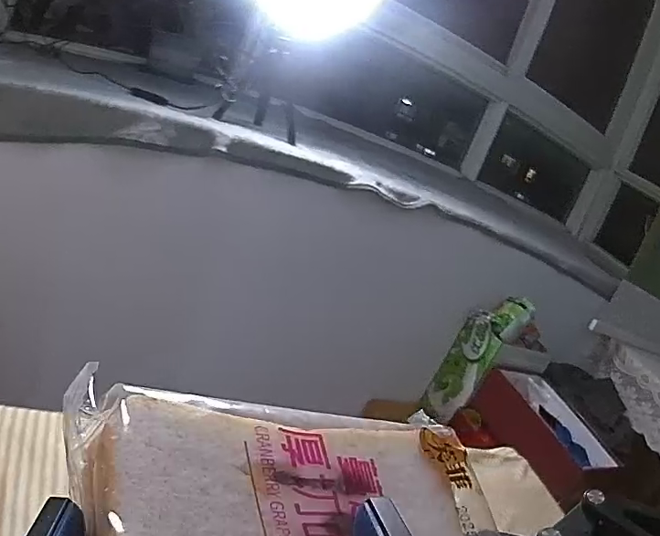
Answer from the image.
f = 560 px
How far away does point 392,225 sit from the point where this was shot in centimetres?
99.5
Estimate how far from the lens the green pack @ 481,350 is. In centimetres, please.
114.4
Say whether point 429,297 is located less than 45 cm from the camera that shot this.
Nope.
